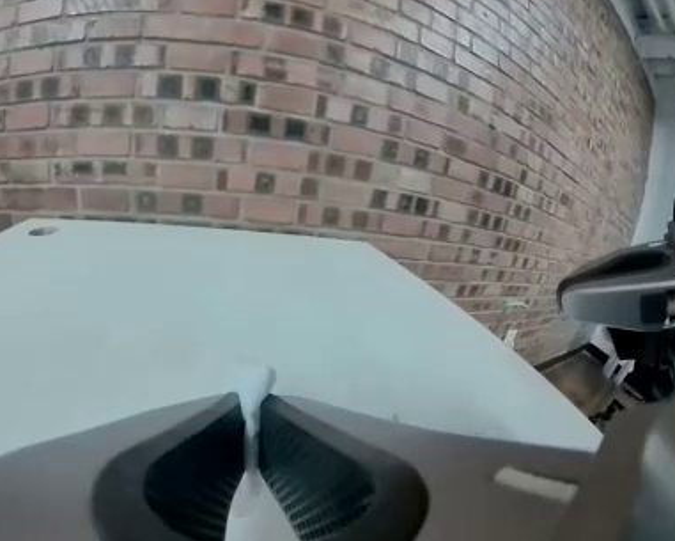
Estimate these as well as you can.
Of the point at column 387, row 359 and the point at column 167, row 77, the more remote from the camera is the point at column 167, row 77.
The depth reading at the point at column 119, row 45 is 29.7 cm.
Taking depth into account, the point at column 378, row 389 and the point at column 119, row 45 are 68.7 cm apart.
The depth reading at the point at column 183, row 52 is 36.2 cm.
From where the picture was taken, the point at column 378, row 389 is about 22.8 cm away.
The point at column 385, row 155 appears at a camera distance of 63.2 cm.
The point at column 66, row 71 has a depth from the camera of 26.2 cm.
